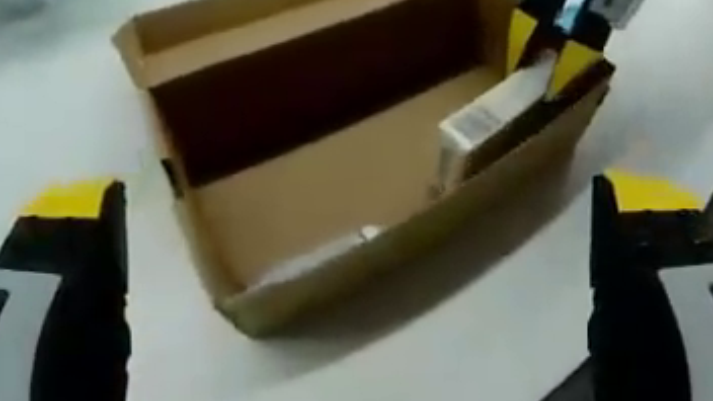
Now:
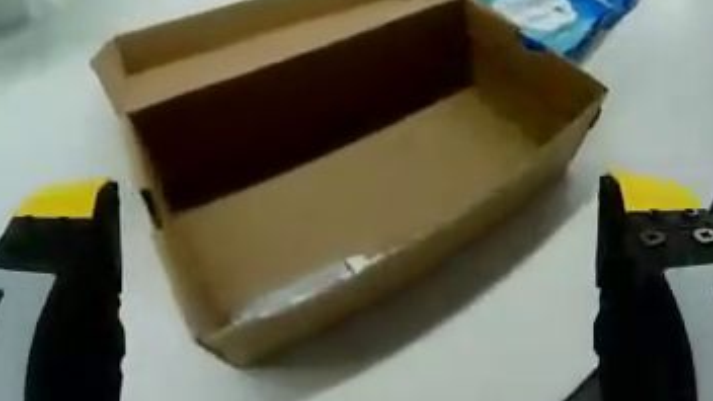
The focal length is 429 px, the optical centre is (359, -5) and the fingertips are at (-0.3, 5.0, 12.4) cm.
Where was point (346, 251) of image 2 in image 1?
[361, 220]
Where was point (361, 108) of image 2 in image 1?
[375, 83]
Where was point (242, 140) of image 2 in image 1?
[260, 113]
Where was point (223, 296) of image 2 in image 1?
[241, 264]
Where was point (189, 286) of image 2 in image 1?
[208, 253]
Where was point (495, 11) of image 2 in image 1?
out of view
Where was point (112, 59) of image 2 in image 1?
[131, 38]
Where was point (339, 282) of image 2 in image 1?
[354, 250]
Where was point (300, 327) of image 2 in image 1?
[315, 294]
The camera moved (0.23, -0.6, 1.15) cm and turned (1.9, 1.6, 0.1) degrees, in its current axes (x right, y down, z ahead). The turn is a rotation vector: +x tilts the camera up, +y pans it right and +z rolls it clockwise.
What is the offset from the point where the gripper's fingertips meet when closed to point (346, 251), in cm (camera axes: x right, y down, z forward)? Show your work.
Same point in image 1: (361, 220)
Lens distortion: too large to triangulate
Estimated depth ≈ 24.8 cm
Right of the camera ≈ -0.9 cm
Down from the camera ≈ 17.0 cm
Offset = (right, down, depth) - fingertips = (-0.9, 17.0, 24.8) - (-0.3, 5.0, 12.4) = (-0.6, 12.0, 12.4) cm
Would the fingertips close on that exact spot? no
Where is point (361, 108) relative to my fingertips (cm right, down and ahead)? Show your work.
Same point in image 1: (375, 83)
Lens distortion: too large to triangulate
Estimated depth ≈ 34.3 cm
Right of the camera ≈ 0.1 cm
Down from the camera ≈ 9.3 cm
Offset = (right, down, depth) - fingertips = (0.1, 9.3, 34.3) - (-0.3, 5.0, 12.4) = (0.4, 4.3, 21.9) cm
Would the fingertips close on that exact spot? no
